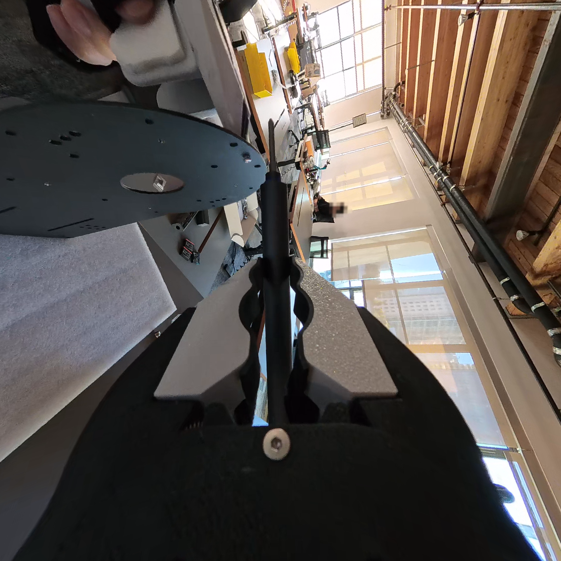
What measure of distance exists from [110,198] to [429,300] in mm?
4434

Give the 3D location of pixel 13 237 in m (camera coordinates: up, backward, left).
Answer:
(0.045, -0.243, 0.276)

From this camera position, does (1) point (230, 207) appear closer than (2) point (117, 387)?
No

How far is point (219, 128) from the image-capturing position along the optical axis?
11.5cm

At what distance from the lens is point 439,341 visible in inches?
133.11

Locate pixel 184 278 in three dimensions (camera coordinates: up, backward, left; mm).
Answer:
(3, -480, 196)

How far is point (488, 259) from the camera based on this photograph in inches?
121.30

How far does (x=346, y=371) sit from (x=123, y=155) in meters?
0.151

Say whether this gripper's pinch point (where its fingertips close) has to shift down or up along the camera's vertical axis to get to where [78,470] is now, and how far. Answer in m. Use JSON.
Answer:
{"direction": "down", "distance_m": 0.053}

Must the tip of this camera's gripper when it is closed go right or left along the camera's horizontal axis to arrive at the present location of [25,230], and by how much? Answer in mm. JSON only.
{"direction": "left", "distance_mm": 252}

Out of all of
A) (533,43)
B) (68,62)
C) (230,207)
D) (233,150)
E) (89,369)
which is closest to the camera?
(233,150)

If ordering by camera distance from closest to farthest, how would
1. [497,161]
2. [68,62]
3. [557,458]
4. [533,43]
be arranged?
[68,62]
[557,458]
[533,43]
[497,161]

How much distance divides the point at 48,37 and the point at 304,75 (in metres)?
4.615

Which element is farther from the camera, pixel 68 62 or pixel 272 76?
pixel 272 76

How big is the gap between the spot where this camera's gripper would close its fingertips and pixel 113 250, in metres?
0.307

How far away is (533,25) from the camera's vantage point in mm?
2579

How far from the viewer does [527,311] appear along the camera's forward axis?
8.287 feet

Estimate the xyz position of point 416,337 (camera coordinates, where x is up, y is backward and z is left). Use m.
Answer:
(-0.859, -3.522, -2.031)

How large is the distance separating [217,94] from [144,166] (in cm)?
5.8

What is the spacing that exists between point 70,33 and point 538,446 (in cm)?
381.9

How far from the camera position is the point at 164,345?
0.079 meters

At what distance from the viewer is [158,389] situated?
0.065m

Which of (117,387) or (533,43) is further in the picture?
(533,43)

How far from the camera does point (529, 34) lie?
8.635 ft

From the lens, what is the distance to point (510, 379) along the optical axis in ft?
8.784

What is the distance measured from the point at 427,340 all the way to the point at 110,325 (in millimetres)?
4022

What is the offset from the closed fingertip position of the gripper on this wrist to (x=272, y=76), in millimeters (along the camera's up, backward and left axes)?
(2012, -2185, 75)
